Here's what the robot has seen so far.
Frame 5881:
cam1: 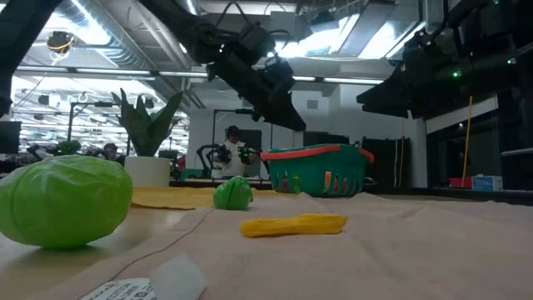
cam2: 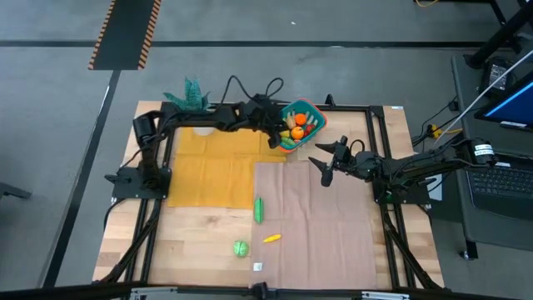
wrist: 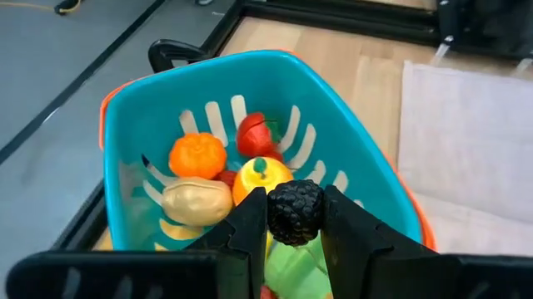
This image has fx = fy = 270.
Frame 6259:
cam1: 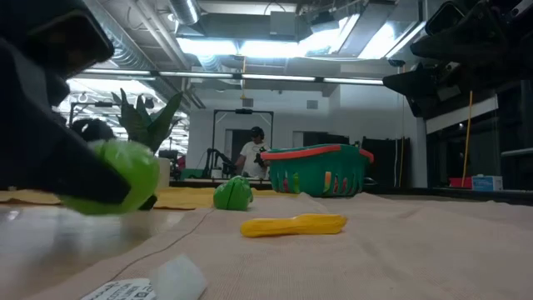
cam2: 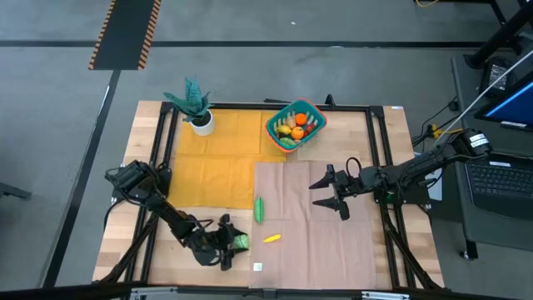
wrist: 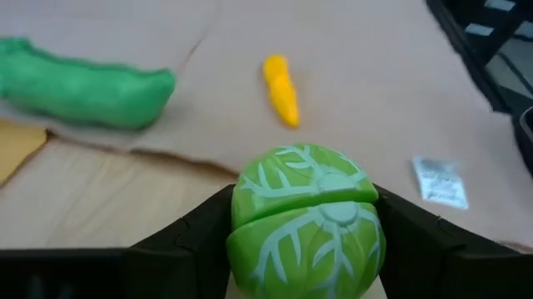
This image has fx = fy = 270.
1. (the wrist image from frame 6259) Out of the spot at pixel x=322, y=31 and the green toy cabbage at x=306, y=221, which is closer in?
the green toy cabbage at x=306, y=221
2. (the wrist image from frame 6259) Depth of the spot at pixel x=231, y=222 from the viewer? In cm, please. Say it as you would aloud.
nine centimetres
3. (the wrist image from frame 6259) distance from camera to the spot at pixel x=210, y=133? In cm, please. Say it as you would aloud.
fourteen centimetres
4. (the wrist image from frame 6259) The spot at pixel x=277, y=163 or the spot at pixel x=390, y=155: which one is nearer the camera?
the spot at pixel x=277, y=163
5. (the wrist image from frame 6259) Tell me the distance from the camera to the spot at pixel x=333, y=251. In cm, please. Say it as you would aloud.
six centimetres
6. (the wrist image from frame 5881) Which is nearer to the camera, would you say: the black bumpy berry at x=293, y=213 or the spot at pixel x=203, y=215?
the black bumpy berry at x=293, y=213
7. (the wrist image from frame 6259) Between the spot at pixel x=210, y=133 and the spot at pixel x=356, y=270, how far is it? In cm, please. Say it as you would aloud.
ten centimetres
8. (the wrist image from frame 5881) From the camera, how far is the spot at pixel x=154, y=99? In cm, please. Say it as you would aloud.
twenty-three centimetres
